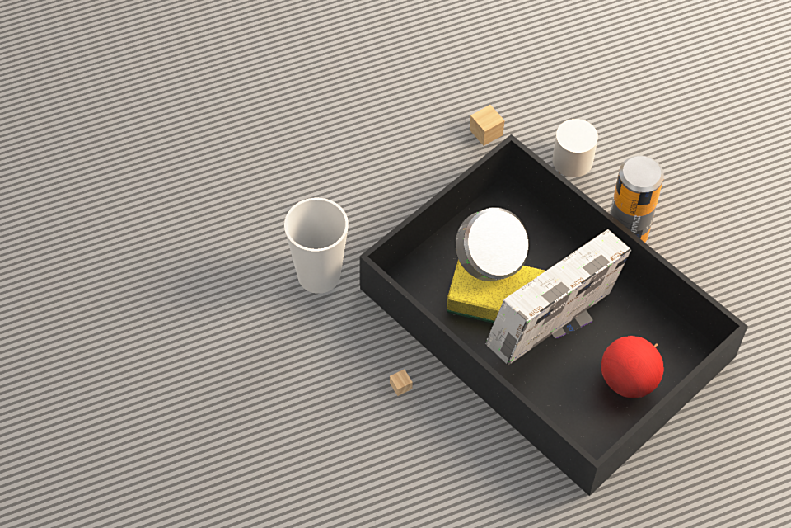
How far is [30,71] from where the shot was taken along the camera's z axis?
84.99 inches

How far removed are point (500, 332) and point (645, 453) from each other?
0.725 feet

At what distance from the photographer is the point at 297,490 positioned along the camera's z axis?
6.051 feet

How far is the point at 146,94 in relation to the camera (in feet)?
7.023

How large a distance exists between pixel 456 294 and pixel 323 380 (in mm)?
190

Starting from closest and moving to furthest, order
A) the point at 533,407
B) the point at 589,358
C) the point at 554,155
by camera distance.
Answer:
the point at 533,407 < the point at 589,358 < the point at 554,155

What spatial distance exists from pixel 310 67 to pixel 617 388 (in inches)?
24.55

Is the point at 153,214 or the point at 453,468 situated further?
the point at 153,214

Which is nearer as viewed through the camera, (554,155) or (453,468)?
(453,468)

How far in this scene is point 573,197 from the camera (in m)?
1.987

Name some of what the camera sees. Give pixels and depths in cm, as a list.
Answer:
- cylinder [574,148]: 203.6 cm
- box [557,296]: 184.0 cm

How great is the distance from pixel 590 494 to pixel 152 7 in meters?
0.907

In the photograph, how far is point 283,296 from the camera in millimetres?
1979

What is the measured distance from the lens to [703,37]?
86.73 inches

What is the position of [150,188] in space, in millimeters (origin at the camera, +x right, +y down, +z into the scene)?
(-312, -96, 2061)

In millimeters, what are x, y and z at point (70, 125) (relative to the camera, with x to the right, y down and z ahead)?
(-423, -180, 2112)

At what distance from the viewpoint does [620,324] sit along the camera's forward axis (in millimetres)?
1961

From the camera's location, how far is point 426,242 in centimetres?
202.0
